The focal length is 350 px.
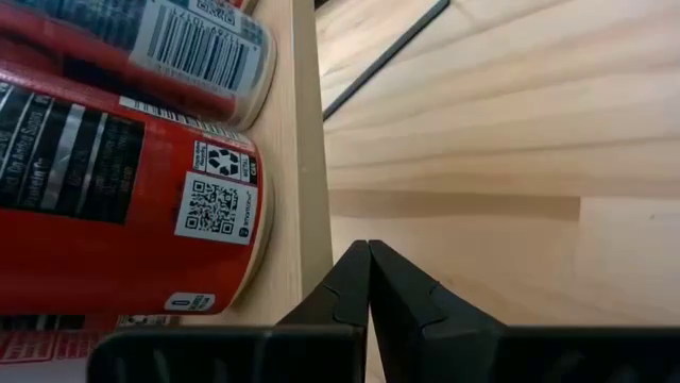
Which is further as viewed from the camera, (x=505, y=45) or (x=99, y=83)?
(x=505, y=45)

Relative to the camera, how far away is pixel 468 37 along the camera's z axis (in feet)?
0.82

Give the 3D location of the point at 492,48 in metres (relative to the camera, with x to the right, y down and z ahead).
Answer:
(0.106, -0.099, 0.232)

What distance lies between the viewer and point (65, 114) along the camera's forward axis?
0.09 metres

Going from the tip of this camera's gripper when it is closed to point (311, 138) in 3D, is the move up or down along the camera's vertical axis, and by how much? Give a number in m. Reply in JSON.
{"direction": "up", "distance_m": 0.037}

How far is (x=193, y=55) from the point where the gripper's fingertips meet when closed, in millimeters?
96

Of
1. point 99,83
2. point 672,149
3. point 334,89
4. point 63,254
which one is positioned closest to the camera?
point 63,254

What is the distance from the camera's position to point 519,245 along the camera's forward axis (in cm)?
19.3

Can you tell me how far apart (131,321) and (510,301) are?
0.598 ft

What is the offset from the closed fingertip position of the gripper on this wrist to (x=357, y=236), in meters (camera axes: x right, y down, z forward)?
(0.008, 0.019, 0.199)

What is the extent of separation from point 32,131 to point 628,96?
23.1cm

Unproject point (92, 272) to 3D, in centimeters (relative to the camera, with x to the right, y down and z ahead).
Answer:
(-6.1, 2.0, 8.6)

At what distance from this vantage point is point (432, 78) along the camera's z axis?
27.2cm

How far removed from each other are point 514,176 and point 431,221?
64 mm

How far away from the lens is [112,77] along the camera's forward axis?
118mm

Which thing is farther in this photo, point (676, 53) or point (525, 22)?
point (525, 22)

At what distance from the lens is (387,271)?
0.266ft

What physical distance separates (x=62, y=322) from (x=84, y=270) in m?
0.03

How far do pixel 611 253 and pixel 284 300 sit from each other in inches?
6.09

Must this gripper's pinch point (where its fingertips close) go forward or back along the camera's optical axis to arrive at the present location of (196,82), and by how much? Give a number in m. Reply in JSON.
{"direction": "forward", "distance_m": 0.021}

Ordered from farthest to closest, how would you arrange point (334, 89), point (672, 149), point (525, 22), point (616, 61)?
point (334, 89)
point (525, 22)
point (616, 61)
point (672, 149)

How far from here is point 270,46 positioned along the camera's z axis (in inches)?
5.63

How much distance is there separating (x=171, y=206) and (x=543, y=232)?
0.594 feet

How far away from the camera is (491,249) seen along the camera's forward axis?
0.20 m

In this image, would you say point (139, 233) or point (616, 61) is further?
point (616, 61)

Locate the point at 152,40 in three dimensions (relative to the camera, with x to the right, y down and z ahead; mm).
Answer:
(-64, -53, 119)

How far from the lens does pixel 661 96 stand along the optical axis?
0.508 ft
